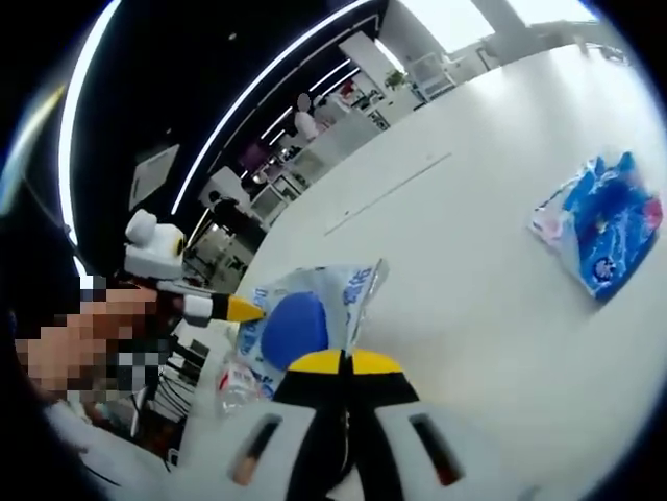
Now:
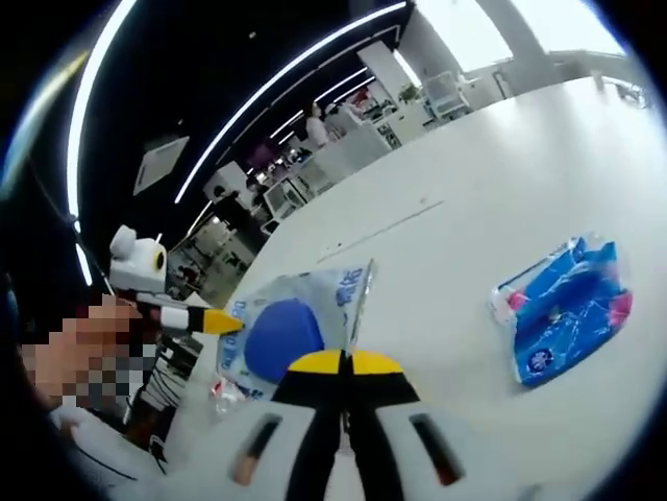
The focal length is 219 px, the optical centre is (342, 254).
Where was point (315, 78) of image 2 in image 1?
[299, 75]
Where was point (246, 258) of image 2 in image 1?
[247, 259]
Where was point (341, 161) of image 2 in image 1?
[333, 151]
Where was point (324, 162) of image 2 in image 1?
[317, 151]
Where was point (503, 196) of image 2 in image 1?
[512, 139]
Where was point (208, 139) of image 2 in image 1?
[199, 145]
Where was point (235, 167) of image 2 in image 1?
[228, 172]
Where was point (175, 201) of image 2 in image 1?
[172, 213]
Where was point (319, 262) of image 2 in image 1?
[326, 234]
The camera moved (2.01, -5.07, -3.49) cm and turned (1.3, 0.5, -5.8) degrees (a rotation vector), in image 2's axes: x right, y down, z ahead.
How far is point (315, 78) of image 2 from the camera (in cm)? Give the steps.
In image 1: (299, 75)
Lens distortion: too large to triangulate
Depth by eye ≈ 398.1 cm
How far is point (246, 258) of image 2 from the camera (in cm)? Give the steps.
In image 1: (247, 259)
Lens distortion: too large to triangulate
Depth by eye ≈ 412.9 cm
